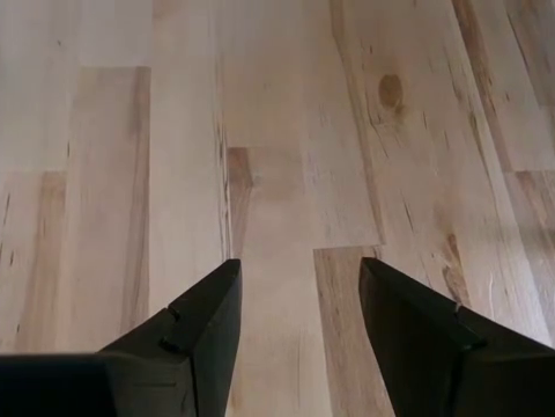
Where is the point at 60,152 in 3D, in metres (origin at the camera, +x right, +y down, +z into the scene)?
(-0.123, -0.032, 0.210)

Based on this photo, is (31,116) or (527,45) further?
(527,45)

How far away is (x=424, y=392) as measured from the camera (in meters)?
0.071

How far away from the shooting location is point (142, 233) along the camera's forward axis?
20.1 centimetres

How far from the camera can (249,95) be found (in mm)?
238

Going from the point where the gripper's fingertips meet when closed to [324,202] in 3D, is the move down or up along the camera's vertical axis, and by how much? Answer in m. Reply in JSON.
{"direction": "up", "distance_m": 0.023}

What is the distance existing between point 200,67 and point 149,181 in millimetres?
83

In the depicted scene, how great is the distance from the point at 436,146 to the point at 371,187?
55 millimetres

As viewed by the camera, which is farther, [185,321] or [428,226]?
[428,226]

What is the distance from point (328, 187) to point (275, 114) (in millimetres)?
57

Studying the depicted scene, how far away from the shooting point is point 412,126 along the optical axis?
246 mm

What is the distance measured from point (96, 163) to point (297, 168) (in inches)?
4.54

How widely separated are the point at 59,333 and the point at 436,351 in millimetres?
180

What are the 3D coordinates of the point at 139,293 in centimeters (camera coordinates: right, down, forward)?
(-7.1, 4.4, 19.1)

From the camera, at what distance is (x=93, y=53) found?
0.234 meters

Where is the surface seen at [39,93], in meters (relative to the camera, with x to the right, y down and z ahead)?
(-0.142, -0.069, 0.220)

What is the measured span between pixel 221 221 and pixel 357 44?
158mm

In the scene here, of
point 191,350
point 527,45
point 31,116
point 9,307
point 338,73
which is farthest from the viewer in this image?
point 527,45

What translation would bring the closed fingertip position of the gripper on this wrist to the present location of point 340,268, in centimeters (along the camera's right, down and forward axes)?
(2.6, 1.4, 10.0)

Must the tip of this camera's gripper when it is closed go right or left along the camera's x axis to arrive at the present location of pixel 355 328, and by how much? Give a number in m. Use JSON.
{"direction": "right", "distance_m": 0.033}

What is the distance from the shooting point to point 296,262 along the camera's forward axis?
20.7cm

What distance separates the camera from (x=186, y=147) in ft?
0.724

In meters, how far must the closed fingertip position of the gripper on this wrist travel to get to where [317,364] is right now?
0.103

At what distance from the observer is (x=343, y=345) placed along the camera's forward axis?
7.72 inches

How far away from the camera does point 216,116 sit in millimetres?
230

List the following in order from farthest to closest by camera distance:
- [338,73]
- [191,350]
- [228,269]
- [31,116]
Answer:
[338,73] → [31,116] → [228,269] → [191,350]
